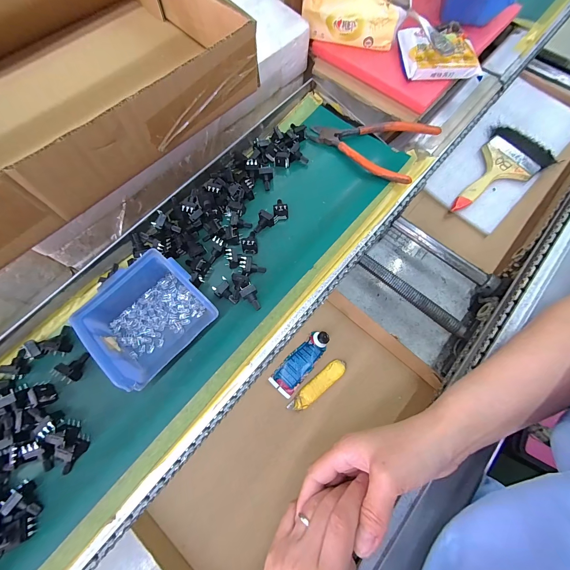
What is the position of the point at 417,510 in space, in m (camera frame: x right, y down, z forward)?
(0.115, 0.195, 0.233)

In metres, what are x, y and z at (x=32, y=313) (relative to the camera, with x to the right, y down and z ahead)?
(-0.253, 0.028, 0.271)

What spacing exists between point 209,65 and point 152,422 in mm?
343

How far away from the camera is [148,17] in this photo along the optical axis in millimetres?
347

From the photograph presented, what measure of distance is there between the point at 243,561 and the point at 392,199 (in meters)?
0.463

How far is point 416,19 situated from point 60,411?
629 mm

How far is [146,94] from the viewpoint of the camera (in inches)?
8.98

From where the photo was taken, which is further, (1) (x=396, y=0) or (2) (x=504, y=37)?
(2) (x=504, y=37)

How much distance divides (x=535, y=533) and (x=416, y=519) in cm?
10.7

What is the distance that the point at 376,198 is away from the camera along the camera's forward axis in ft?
1.092

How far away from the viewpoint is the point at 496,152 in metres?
0.473

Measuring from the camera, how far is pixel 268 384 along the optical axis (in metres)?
0.365

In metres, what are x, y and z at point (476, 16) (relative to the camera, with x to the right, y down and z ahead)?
(0.284, -0.398, 0.401)

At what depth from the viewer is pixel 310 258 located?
311 mm

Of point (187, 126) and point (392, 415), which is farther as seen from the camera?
point (392, 415)

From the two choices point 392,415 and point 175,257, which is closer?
point 175,257

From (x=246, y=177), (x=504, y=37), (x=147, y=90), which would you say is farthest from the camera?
(x=504, y=37)

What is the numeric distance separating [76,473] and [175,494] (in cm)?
13.2

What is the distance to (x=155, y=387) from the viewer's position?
0.879ft

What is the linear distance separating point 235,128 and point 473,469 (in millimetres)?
494

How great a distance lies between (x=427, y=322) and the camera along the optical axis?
1.305 feet

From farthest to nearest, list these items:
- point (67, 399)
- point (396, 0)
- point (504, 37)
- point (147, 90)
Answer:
point (504, 37), point (396, 0), point (67, 399), point (147, 90)

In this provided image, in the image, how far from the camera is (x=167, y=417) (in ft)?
0.868
